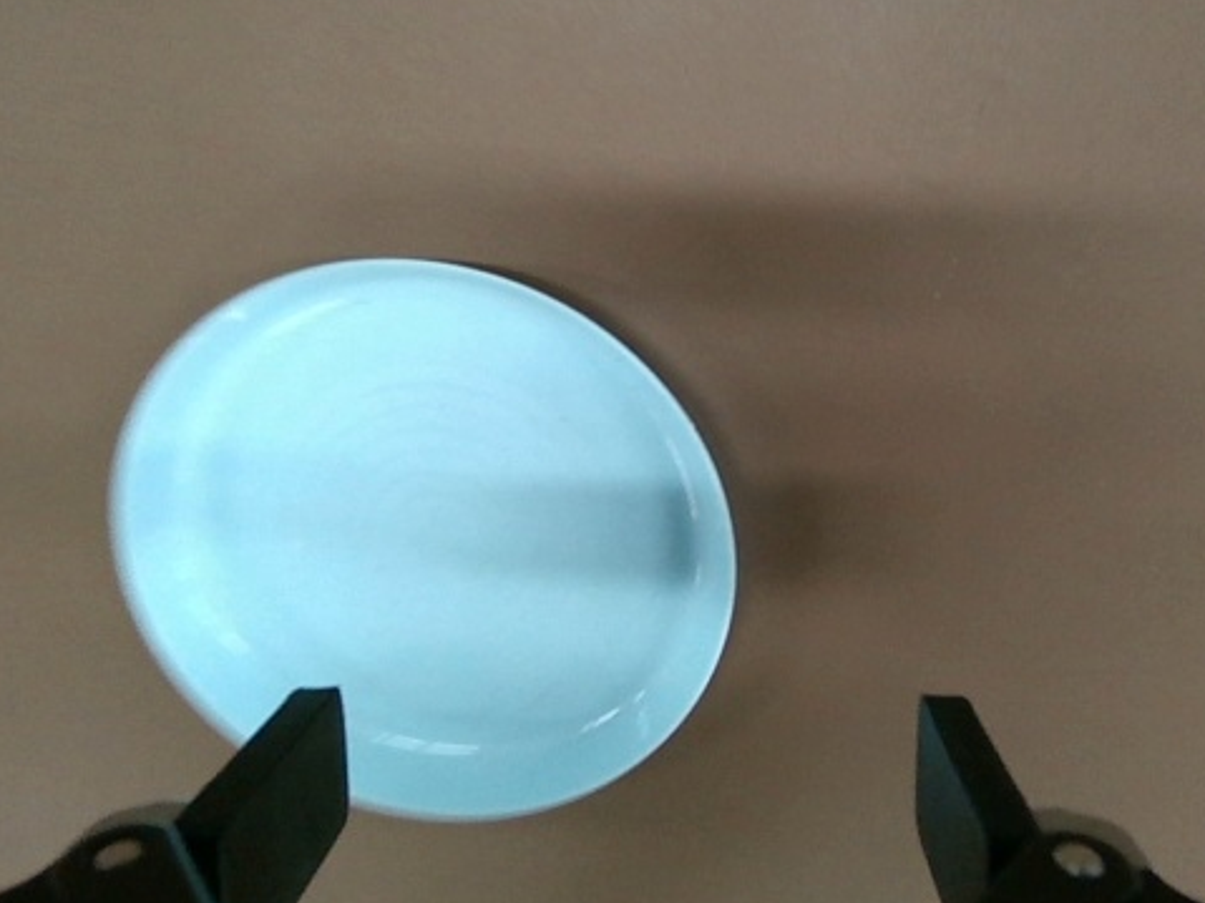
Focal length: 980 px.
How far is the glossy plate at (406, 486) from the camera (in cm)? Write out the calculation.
Physical size ~ 18.9 cm
Edge pixels: (141, 390), (708, 679)
Size in the image = sqrt((708 - 141)**2 + (679 - 390)**2) = 636 px
Distance from the camera = focal length * physical size / size in the image = 980 * 18.9 / 636 = 29.1 cm
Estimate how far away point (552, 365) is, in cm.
27.6
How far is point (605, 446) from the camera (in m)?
0.28
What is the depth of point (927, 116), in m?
0.26
